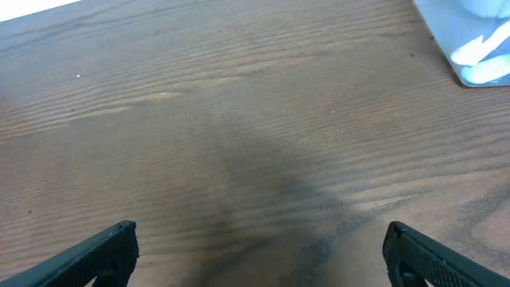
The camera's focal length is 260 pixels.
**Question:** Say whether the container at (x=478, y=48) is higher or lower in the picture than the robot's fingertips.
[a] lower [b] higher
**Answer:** [b]

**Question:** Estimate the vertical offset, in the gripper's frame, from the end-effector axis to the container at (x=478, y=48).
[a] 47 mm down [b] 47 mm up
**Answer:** [b]

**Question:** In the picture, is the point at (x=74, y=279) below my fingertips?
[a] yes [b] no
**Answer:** [a]

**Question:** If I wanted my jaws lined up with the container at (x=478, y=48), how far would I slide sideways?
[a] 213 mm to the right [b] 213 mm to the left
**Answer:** [a]

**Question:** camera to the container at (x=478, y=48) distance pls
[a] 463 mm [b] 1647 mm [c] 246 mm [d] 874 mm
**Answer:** [c]

